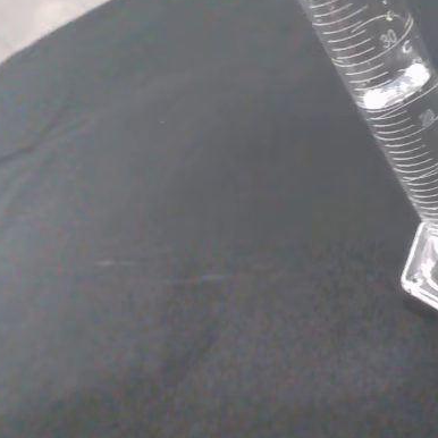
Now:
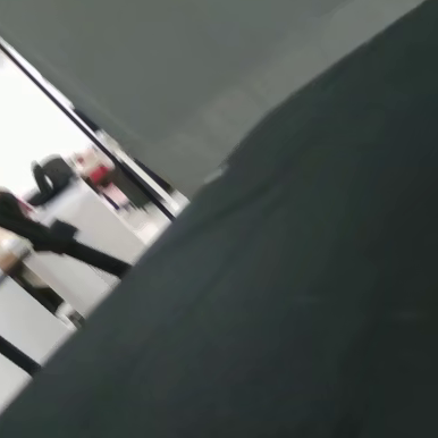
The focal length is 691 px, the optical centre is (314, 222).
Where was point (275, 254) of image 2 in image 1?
[63, 219]
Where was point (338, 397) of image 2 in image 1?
[157, 342]
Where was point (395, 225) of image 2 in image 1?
[185, 198]
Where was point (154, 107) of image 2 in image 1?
out of view
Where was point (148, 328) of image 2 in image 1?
out of view
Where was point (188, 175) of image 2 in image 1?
out of view
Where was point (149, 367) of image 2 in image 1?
out of view
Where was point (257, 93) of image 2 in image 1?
out of view
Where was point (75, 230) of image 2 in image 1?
out of view
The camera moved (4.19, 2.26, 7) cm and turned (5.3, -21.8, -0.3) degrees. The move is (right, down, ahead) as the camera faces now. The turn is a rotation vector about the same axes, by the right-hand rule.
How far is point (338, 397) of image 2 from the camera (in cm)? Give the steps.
Match in image 1: (157, 342)
Lens distortion: small
With the camera's turn undone = (157, 342) rotated by (-5.3, 21.8, 0.3) degrees = (422, 408)
Disparity in x = 422 - 338 = 84 px
Pixels from centre = 422 - 314 = 108 px
Depth = (focal length * move right - pixels from centre * move ahead) / disparity = (691 * 4.19 - 108 * 7) / 84 = (2895.29 - 756) / 84 = 2139.29 / 84 = 25.5 cm
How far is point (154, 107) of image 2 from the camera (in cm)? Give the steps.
Match in image 1: out of view, so can't triangulate
Estimated depth: about 193.7 cm
